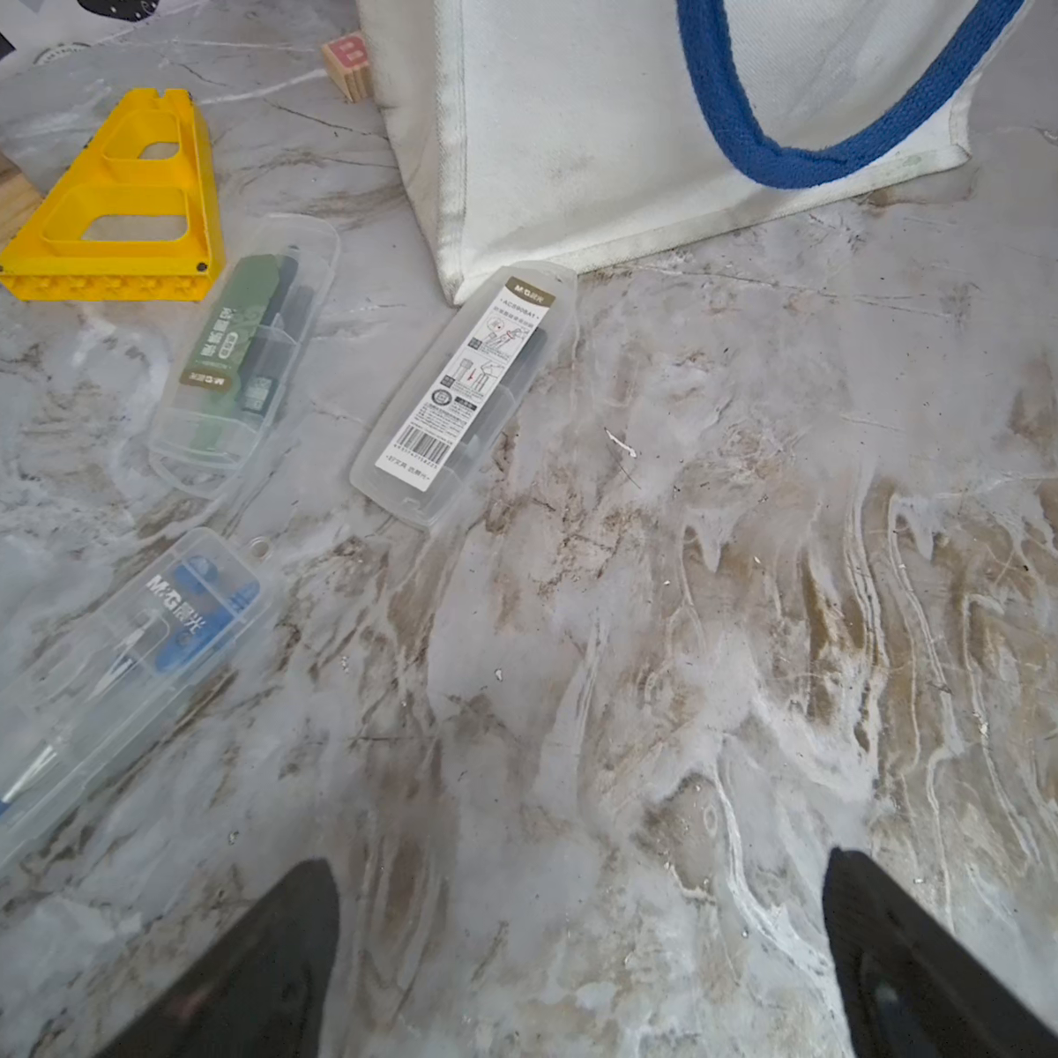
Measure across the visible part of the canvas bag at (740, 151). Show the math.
Real span ≈ 32.1 cm
Edges: (395, 151), (967, 151)
Span in pixels = 967 - 395 = 572 px
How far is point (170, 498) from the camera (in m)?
0.248
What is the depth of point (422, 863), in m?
0.202
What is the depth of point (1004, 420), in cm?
28.3
